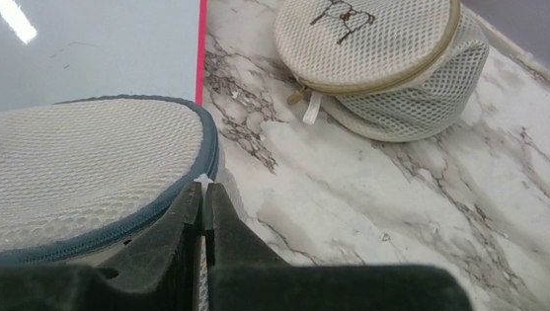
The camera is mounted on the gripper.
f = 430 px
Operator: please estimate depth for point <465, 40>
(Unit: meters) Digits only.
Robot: 0.364
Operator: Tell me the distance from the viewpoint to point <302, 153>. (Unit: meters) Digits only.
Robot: 0.386
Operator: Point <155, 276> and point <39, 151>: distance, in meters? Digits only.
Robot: 0.129
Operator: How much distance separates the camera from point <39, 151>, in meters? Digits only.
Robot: 0.169
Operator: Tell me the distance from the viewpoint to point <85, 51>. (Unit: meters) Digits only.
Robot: 0.329
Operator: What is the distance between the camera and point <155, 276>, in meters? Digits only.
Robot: 0.070
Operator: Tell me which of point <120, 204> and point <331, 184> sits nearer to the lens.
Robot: point <120, 204>
